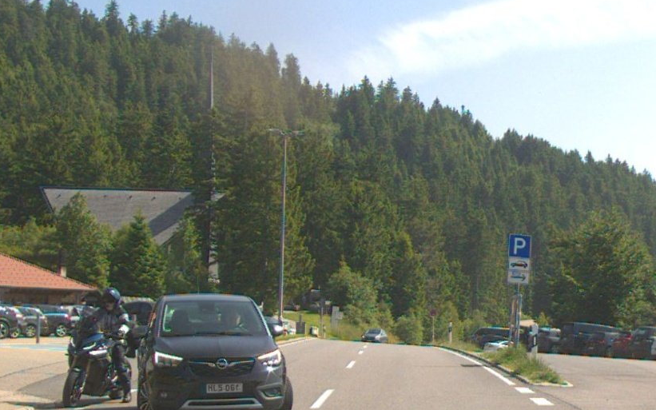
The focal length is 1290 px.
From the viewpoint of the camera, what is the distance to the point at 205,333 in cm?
1665

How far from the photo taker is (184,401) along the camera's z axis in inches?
619

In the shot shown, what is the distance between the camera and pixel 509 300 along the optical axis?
33894mm

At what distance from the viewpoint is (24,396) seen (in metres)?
21.9

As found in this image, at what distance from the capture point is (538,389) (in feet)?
76.5

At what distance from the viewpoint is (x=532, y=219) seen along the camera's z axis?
3423 centimetres
